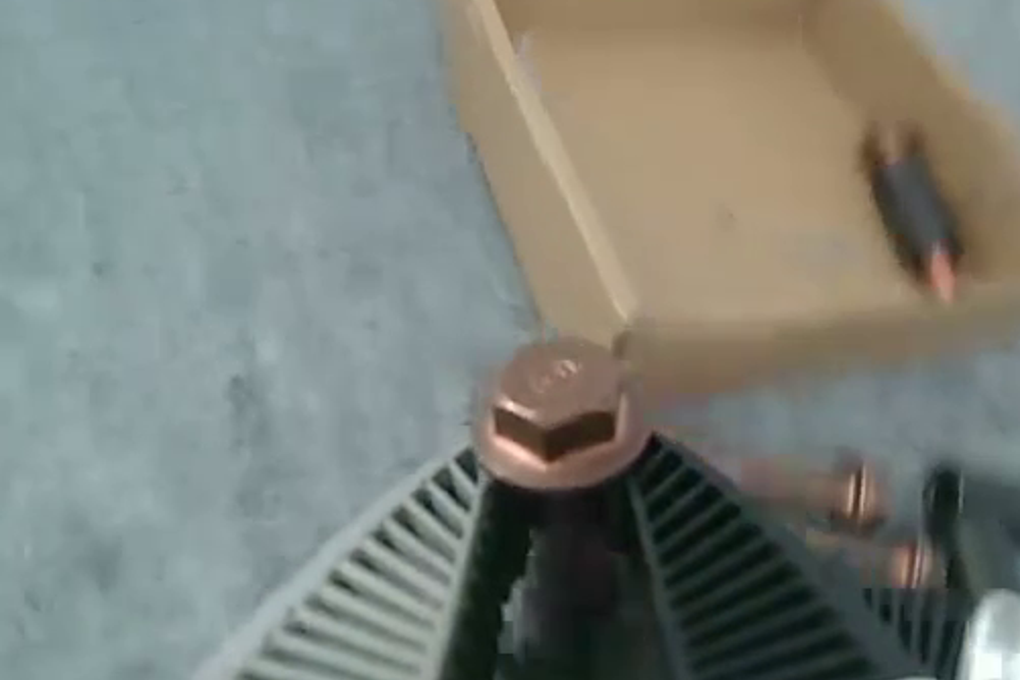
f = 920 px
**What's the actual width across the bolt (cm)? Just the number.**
2.1

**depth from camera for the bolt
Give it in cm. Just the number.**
11.0

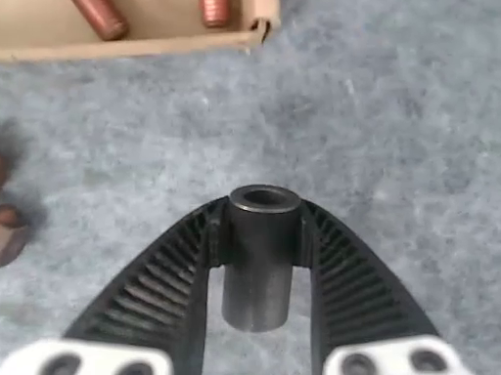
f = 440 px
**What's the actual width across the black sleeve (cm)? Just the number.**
1.9

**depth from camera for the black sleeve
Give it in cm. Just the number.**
11.5

